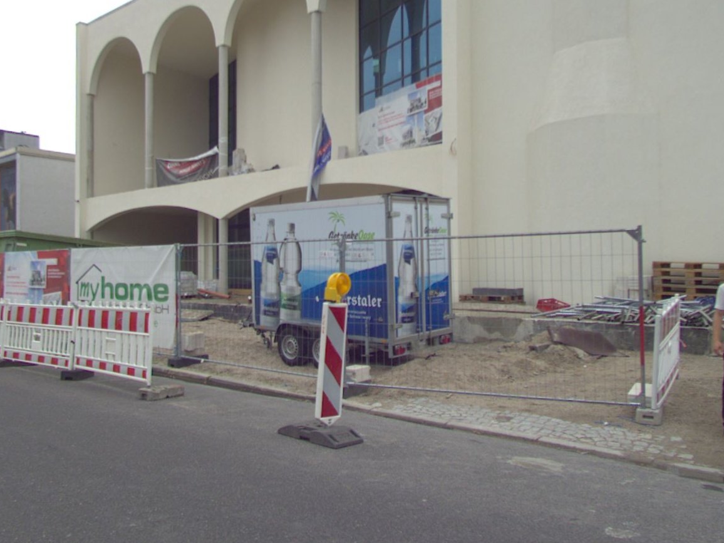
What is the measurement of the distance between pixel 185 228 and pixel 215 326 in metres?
14.8

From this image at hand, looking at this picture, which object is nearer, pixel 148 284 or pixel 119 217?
pixel 148 284

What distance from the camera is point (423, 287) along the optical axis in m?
9.69

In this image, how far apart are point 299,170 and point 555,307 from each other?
339 inches

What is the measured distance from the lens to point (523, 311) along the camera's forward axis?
1323cm

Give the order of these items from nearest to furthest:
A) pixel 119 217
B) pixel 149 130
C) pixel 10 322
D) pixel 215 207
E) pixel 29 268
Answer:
pixel 10 322 → pixel 29 268 → pixel 215 207 → pixel 149 130 → pixel 119 217

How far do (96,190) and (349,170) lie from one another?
14.0m

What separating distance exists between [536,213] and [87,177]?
62.7 feet

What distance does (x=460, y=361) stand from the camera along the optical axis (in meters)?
9.74

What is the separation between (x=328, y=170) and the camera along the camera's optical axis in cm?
1753

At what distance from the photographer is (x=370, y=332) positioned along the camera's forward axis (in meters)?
9.33

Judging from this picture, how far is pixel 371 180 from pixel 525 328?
21.3 ft

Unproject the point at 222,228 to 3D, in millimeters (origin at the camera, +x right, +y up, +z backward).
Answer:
(-4610, 1378, -20246)

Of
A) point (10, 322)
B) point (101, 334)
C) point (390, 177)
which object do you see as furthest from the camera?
point (390, 177)

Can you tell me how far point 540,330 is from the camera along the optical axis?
456 inches

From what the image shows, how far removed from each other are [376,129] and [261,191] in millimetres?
3955

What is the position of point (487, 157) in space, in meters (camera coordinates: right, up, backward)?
(2.97, 2.66, -15.26)

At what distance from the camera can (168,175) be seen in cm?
2224

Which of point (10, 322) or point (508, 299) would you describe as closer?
point (10, 322)

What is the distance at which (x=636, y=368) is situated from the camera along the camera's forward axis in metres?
9.35

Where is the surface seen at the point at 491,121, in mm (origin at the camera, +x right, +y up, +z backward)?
(3054, 3490, -15166)

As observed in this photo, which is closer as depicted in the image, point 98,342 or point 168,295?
point 98,342

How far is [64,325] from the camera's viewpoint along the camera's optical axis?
899cm
